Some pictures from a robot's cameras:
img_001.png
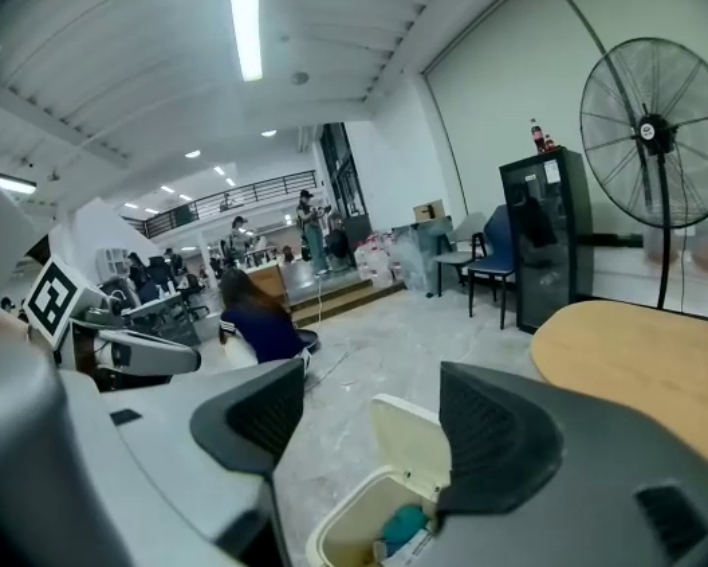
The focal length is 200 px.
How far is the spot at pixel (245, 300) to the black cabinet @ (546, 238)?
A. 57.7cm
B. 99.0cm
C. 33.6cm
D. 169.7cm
D. 169.7cm
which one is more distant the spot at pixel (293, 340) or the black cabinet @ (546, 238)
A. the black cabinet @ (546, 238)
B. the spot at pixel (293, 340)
B. the spot at pixel (293, 340)
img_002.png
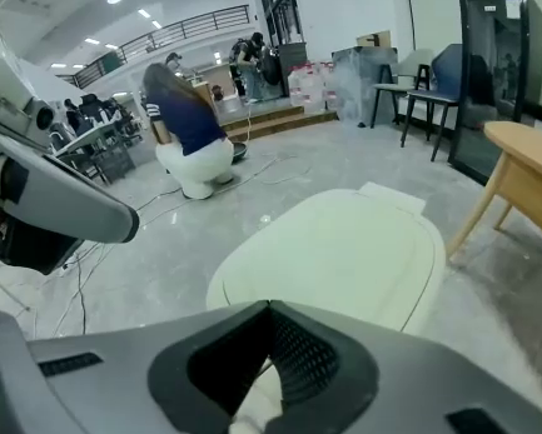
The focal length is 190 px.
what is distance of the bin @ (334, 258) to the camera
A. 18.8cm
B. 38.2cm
A. 18.8cm
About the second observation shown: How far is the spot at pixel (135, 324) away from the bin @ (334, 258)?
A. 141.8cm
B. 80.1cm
B. 80.1cm
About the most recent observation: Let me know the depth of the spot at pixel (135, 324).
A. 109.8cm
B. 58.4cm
B. 58.4cm
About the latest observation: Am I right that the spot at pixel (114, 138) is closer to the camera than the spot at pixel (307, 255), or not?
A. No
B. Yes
A. No
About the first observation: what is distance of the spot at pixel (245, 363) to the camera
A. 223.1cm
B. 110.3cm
B. 110.3cm
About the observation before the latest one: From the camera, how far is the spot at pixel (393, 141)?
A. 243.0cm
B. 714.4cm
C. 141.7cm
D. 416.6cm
A. 243.0cm
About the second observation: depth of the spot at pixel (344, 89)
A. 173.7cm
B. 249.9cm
A. 173.7cm
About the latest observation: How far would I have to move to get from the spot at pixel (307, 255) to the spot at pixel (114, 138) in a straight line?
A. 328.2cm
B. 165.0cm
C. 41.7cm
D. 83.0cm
A. 328.2cm
